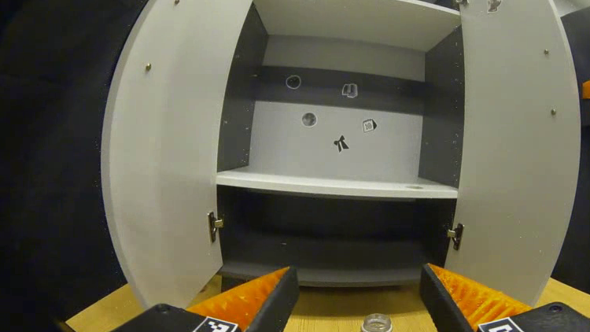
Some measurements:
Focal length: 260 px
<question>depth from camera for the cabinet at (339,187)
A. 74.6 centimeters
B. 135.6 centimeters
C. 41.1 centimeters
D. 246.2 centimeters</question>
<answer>C</answer>
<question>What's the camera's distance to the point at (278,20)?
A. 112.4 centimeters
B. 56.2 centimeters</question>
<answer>B</answer>
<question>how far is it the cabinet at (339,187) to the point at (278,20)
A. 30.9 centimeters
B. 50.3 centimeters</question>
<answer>B</answer>
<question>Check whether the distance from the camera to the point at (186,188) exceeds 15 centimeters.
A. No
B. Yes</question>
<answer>B</answer>
